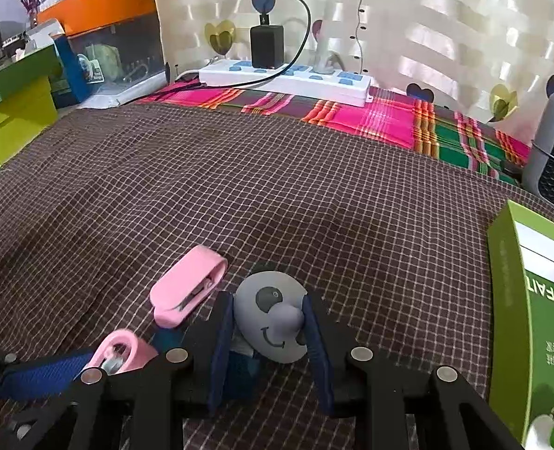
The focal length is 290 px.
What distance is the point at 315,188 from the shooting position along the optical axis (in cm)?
21.6

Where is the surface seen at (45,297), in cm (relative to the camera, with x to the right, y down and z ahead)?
(-15.4, 4.8, 14.1)

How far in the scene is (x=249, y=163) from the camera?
0.24 meters

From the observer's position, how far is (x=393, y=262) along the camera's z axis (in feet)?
0.55

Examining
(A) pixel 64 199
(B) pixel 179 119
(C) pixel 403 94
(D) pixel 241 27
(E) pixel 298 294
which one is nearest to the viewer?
(E) pixel 298 294

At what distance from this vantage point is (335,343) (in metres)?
0.09

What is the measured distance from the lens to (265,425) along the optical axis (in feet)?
0.34

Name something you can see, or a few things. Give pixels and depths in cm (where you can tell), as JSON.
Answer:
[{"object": "heart-print curtain", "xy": [454, 9]}, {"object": "pink plaid cloth", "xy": [384, 116], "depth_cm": 32.0}, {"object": "brown checked cloth", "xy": [221, 195], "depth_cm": 20.9}, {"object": "orange lid", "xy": [102, 5]}]

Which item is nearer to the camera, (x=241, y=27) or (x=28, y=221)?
(x=28, y=221)

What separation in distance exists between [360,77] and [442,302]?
330mm

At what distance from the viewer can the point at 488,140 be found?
30.7cm

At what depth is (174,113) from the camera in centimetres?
31.3

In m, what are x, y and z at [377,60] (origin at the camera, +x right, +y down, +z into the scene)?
(0.155, -0.249, 0.365)

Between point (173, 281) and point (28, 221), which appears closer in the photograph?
point (173, 281)

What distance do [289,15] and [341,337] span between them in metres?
0.47

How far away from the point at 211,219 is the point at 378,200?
0.407 ft

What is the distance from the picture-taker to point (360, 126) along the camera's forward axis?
0.942 ft

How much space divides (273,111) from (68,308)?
288 millimetres
